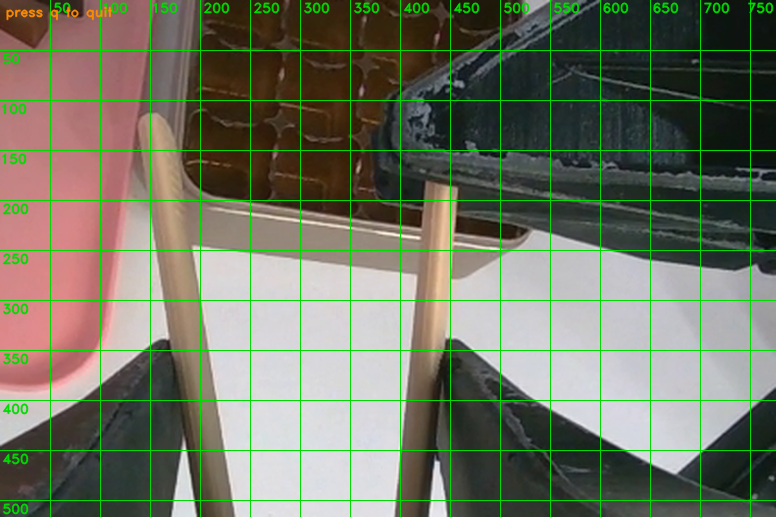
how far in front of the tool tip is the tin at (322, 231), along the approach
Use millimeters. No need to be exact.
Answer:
163
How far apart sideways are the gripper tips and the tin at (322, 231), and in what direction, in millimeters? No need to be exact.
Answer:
6 to the right
